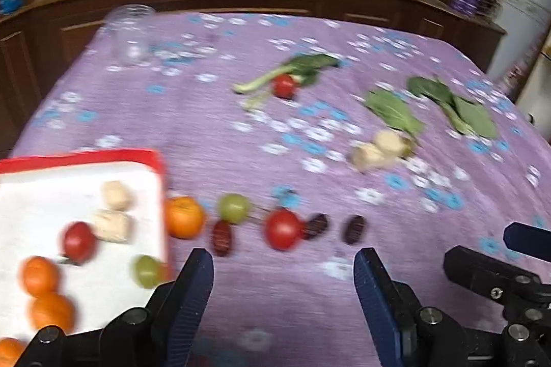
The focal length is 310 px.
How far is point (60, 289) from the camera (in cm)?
19.1
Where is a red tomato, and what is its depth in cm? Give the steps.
Location: (282, 225)
Opposite edges: (273, 248), (291, 212)
Span in pixels = sqrt((291 - 273)^2 + (248 - 212)^2) = 40 px
Real span: about 3.2 cm
Distance from the camera = focal length * real span / span in pixels = 310 * 3.2 / 40 = 24.8 cm
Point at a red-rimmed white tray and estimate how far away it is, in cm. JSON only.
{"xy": [22, 202], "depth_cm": 23.1}
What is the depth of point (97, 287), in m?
0.202
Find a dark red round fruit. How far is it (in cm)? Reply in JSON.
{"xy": [79, 244], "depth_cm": 20.1}
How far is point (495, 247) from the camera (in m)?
0.279
